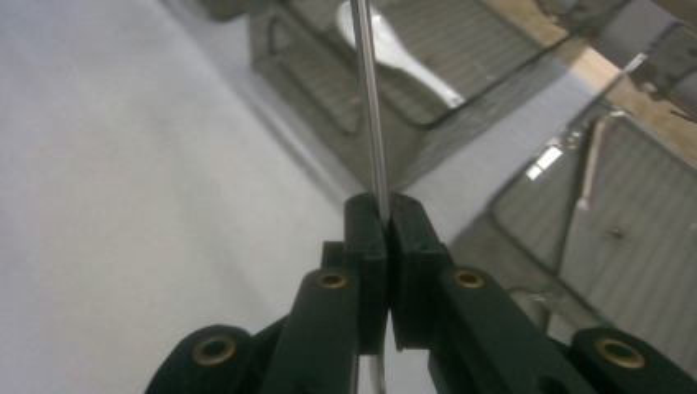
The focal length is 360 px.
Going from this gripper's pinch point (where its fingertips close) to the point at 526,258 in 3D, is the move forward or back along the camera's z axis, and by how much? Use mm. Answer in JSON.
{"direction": "forward", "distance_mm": 31}

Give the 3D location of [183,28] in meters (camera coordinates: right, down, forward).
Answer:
(-0.126, -0.130, 0.273)

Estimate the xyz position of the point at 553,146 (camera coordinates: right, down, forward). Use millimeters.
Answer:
(163, -40, 283)

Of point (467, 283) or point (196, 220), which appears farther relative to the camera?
point (196, 220)

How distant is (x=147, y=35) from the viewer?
10.36 inches

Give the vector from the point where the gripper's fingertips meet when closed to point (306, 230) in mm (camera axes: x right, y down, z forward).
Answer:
(-33, 13, 101)

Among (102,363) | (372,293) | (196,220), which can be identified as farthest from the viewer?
(196,220)

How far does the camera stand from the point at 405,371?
0.608ft

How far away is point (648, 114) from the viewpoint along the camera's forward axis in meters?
0.303

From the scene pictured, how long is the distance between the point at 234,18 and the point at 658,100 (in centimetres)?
35.5

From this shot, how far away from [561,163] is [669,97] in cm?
11.0

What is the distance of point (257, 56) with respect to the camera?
249mm

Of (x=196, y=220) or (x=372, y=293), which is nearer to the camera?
(x=372, y=293)

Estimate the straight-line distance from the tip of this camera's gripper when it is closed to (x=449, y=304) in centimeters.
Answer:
5.1

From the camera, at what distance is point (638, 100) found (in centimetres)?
30.4

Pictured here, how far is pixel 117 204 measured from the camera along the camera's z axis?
0.199 m

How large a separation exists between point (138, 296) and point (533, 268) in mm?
185

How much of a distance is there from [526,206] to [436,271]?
206 mm

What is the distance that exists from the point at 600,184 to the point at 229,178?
0.892ft

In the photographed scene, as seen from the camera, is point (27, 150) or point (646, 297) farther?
point (646, 297)

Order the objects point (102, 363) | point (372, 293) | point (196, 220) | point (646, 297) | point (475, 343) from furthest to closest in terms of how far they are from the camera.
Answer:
point (646, 297)
point (196, 220)
point (102, 363)
point (372, 293)
point (475, 343)

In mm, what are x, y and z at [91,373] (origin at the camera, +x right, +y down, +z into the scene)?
(-116, 80, 161)

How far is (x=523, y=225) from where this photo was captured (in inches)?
9.48

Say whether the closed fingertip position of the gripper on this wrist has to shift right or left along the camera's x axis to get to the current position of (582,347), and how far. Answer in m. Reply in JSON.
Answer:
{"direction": "right", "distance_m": 0.027}

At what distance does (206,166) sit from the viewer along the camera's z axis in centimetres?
22.1

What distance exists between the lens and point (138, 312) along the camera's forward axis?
0.176 meters

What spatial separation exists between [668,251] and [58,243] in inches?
15.12
